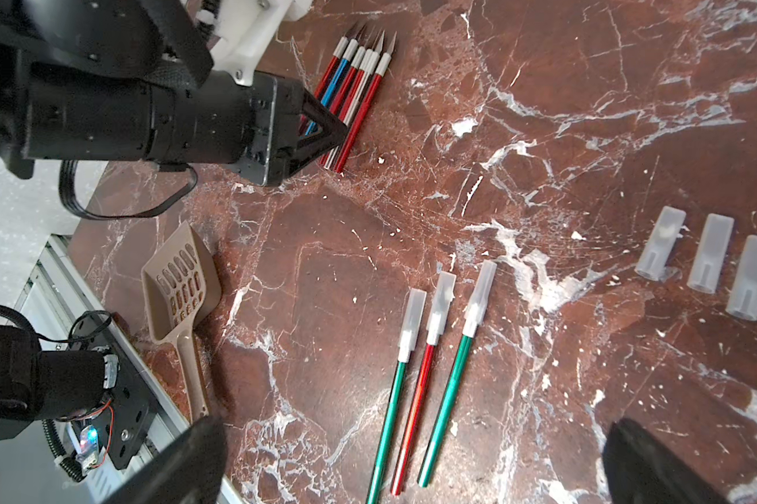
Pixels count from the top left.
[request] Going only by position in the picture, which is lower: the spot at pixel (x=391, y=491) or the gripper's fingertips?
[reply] the spot at pixel (x=391, y=491)
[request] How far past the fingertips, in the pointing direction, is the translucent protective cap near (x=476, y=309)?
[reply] around 5.6 in
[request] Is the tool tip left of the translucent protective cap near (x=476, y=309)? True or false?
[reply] true
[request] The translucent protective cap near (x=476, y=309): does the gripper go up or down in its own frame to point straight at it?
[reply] down
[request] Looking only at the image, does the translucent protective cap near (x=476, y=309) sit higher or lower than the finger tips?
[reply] higher
